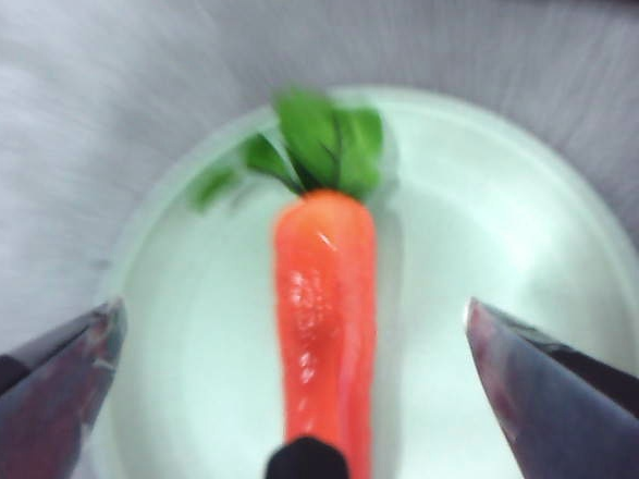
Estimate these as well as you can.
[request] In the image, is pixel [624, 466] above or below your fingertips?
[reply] Below.
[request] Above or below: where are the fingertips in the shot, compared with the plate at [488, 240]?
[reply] Below.
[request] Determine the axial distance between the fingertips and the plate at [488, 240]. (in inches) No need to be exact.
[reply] 2 inches.
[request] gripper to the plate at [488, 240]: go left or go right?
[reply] Right.
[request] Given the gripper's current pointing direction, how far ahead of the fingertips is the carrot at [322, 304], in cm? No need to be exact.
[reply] 3 centimetres.
